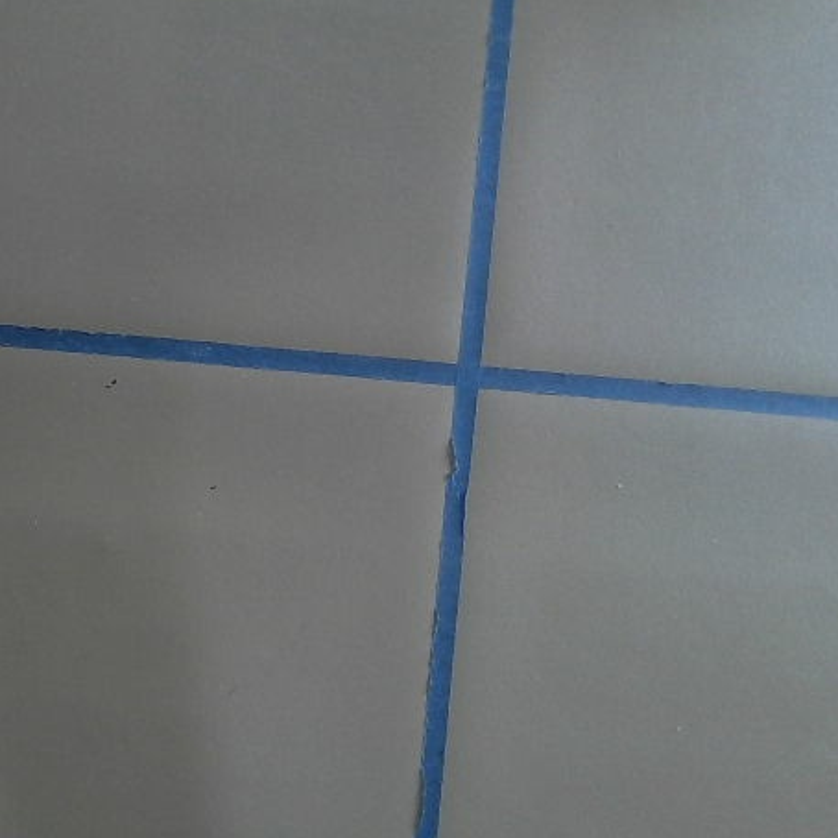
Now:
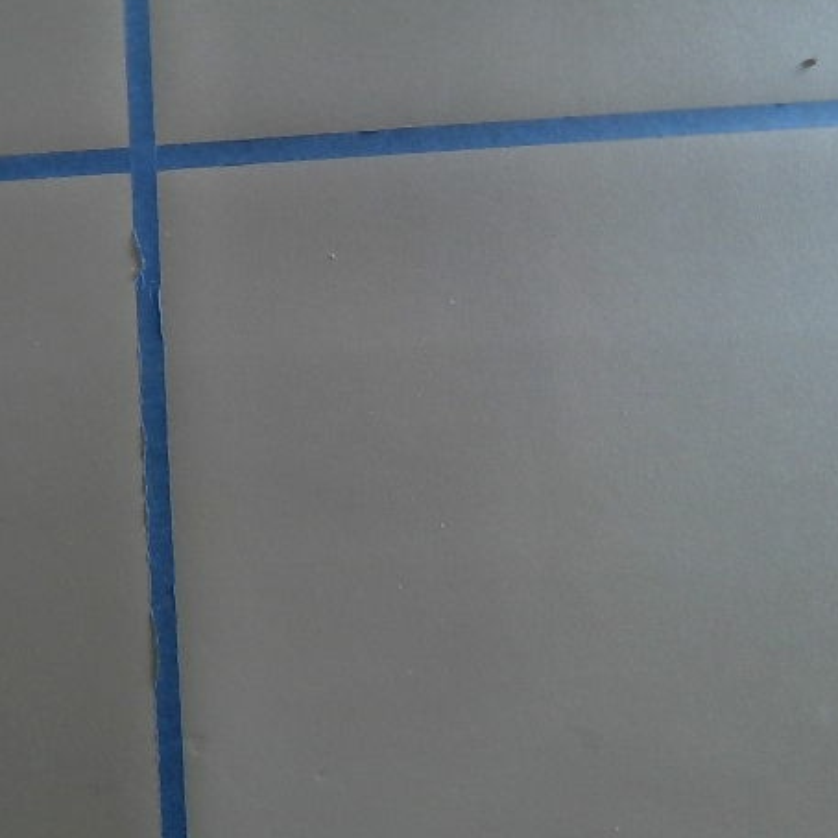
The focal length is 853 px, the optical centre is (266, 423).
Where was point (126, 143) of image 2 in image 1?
[455, 359]
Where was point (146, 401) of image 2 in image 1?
[441, 587]
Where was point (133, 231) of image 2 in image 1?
[451, 438]
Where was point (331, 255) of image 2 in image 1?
[618, 484]
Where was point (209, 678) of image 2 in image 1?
[461, 832]
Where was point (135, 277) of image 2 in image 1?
[447, 478]
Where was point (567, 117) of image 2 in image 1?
[833, 396]
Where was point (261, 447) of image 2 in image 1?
[534, 641]
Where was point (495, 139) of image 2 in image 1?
[771, 406]
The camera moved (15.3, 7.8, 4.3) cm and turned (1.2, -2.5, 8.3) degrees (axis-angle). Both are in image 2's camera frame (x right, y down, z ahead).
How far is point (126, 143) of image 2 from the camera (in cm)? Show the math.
Match in image 1: (455, 359)
Lens distortion: small
With the camera's turn undone = (455, 359) rotated by (-1.2, 2.5, -8.3) degrees = (484, 347)
Disparity in x = 484 - 126 = 358 px
Pixels from centre = 484 - 266 = 218 px
Depth = (focal length * move right - pixels from centre * move ahead) / disparity = (853 * 15.3 - 218 * 4.3) / 358 = (13050.9 - 937.4) / 358 = 12113.5 / 358 = 33.8 cm
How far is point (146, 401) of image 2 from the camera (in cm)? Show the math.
Match in image 1: (441, 587)
Lens distortion: small
With the camera's turn undone = (441, 587) rotated by (-1.2, 2.5, -8.3) degrees = (504, 577)
Disparity in x = 504 - 146 = 358 px
Pixels from centre = 504 - 266 = 238 px
Depth = (focal length * move right - pixels from centre * move ahead) / disparity = (853 * 15.3 - 238 * 4.3) / 358 = (13050.9 - 1023.4) / 358 = 12027.5 / 358 = 33.6 cm
